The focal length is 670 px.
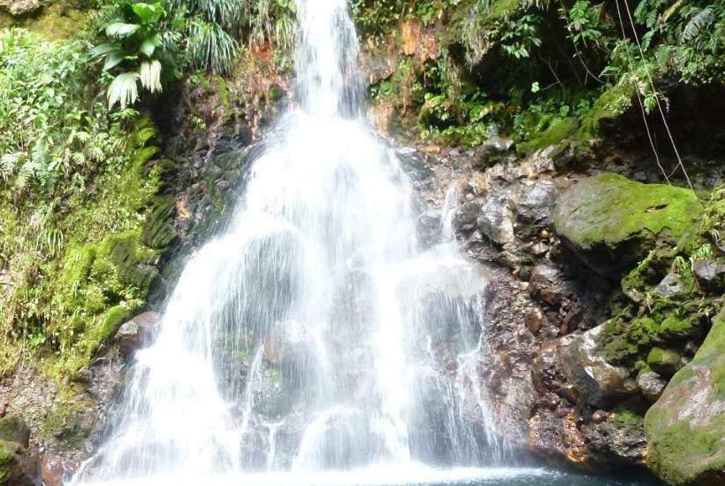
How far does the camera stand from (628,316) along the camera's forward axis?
755 cm

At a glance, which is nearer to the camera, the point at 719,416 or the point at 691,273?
the point at 719,416

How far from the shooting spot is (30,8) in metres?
14.1

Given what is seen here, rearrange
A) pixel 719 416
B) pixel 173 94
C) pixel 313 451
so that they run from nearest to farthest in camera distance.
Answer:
pixel 719 416
pixel 313 451
pixel 173 94

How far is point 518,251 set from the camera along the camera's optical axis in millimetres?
9489

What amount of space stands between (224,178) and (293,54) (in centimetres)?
347

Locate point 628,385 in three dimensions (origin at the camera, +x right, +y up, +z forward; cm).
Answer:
(275, -150, 723)

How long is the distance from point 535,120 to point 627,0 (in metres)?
2.06

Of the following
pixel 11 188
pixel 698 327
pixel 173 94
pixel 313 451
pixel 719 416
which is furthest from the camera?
pixel 173 94

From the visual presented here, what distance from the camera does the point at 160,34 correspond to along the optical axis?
39.0 ft

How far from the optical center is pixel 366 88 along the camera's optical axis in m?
13.3

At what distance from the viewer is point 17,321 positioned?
30.3 feet

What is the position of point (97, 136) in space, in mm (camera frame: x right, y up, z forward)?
(-4670, 1868, 11467)

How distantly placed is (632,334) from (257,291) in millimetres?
5085

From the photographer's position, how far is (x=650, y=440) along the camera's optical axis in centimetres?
375

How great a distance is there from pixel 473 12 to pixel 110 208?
7.05 metres

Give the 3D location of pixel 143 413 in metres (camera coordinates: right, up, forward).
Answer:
(-2.94, -2.30, 8.65)

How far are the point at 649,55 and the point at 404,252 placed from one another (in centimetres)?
427

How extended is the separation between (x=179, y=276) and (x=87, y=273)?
1.40m

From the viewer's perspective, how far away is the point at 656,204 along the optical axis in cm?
787

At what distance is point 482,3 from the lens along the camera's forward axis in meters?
12.0

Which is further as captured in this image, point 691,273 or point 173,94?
point 173,94
